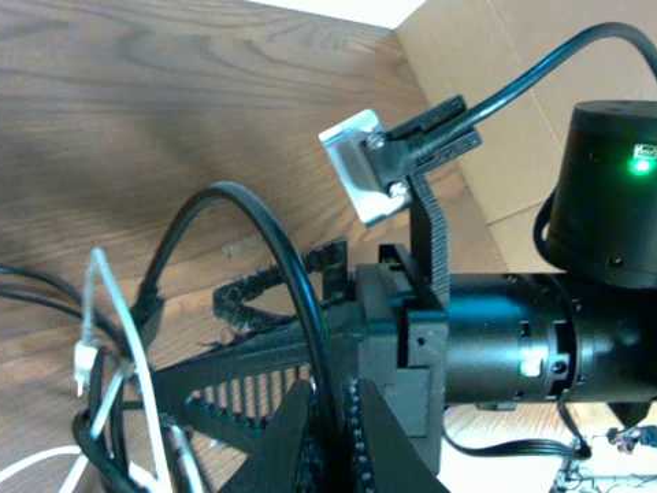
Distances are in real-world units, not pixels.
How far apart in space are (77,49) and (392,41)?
58.8 cm

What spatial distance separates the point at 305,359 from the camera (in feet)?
0.44

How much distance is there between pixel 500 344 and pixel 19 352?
0.983 feet

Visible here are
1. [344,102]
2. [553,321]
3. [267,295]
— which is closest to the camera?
[553,321]

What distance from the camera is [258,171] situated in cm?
49.0

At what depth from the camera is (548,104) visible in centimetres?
70.2

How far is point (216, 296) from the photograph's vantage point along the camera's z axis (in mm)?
244

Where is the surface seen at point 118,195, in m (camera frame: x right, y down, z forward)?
(-0.178, -0.043, 0.377)

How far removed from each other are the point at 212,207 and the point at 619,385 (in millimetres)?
361

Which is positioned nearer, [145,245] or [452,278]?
[452,278]

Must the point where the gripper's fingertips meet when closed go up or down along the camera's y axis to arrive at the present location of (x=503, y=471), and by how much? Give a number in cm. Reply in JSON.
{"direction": "down", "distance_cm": 27.2}

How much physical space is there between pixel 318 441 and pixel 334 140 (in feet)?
0.36

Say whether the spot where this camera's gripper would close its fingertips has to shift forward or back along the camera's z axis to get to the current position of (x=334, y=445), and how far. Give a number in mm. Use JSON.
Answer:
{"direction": "back", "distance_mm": 17}

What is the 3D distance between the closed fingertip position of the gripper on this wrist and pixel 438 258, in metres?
0.09

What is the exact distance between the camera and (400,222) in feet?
2.08

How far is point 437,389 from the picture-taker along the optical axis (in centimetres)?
15.0

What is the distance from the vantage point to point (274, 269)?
24.3cm

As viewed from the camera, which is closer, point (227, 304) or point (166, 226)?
point (227, 304)

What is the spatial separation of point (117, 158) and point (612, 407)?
0.39m

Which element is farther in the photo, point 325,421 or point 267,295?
point 267,295

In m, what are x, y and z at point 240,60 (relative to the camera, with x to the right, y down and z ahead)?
(-0.106, -0.223, 0.534)

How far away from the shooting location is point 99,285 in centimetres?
33.9

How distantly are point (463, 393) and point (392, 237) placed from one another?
447 mm

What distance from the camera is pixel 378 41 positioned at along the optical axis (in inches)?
31.06

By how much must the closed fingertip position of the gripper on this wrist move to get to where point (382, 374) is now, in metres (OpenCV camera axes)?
(0.017, 0.008, 0.050)

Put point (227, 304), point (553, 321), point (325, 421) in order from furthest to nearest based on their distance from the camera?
point (227, 304)
point (553, 321)
point (325, 421)

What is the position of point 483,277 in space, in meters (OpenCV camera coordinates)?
(0.066, 0.013, 0.189)
